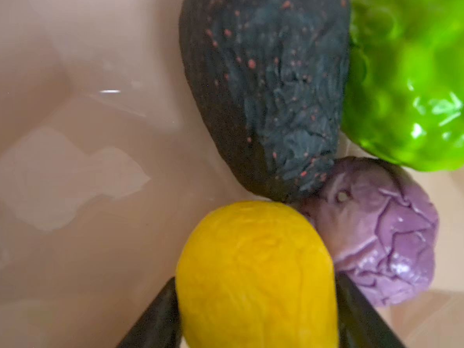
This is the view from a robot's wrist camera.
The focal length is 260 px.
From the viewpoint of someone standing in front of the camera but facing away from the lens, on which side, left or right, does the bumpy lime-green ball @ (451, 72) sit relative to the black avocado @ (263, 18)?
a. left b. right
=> b
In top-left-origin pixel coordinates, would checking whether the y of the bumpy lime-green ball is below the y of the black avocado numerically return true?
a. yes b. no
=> b
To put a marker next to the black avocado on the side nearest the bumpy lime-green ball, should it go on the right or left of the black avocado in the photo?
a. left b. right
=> b
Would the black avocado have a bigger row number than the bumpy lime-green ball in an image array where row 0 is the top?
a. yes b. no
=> b
